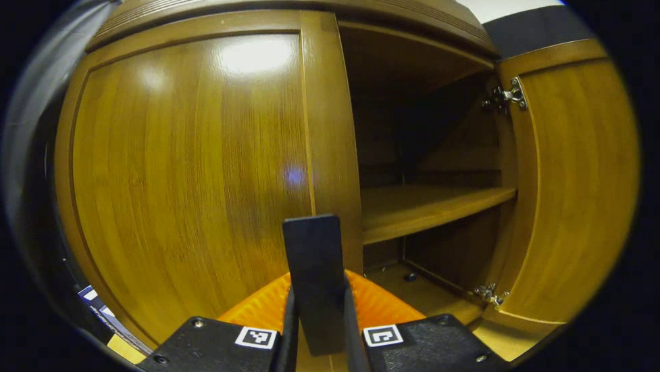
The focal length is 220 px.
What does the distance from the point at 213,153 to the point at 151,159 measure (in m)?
0.04

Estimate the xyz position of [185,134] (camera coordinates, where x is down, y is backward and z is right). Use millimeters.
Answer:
(-34, -111, -88)

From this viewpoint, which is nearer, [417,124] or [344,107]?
[344,107]

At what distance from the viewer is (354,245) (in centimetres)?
14.7

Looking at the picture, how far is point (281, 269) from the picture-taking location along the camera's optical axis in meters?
0.14

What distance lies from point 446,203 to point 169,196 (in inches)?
10.67

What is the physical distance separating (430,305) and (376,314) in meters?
0.40

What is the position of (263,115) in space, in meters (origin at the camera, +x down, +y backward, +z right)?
(-0.049, -0.124, -0.041)

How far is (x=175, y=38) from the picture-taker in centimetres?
9.5

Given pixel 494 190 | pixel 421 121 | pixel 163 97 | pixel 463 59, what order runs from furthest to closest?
pixel 421 121 → pixel 494 190 → pixel 463 59 → pixel 163 97

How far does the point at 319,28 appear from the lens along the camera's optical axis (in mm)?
127

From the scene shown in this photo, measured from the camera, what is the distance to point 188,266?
11.8 cm

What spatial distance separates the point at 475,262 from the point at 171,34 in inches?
21.26

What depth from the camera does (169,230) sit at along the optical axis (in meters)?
0.11

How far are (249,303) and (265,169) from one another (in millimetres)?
88

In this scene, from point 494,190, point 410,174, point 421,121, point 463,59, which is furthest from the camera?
point 410,174

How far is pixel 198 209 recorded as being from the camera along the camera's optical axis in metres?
0.12

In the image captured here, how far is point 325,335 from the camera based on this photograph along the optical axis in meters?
0.11

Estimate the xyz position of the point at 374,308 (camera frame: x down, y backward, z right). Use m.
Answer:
(0.069, -0.092, 0.023)

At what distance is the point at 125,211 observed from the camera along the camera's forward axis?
10.1 centimetres

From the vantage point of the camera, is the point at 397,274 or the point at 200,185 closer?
the point at 200,185

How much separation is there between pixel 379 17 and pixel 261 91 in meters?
0.15

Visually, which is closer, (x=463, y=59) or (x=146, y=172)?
(x=146, y=172)
